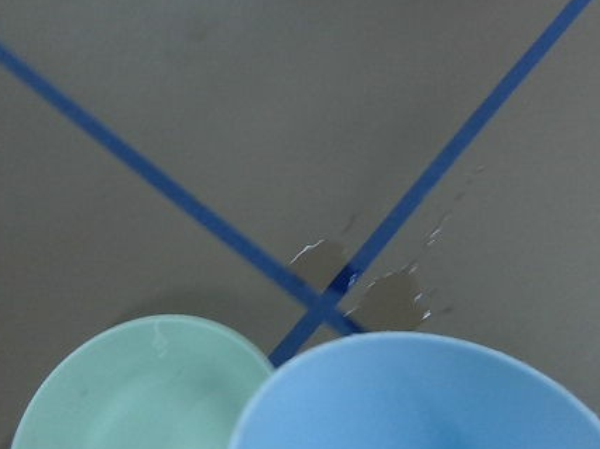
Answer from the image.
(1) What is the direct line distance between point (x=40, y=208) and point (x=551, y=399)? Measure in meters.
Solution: Around 0.315 meters, point to point.
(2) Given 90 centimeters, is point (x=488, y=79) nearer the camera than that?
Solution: yes
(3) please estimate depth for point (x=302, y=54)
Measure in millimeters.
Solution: It's 406 millimeters away.
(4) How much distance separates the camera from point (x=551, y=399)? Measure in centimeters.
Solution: 13.5 centimeters or so.
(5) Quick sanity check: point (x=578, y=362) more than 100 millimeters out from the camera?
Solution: yes
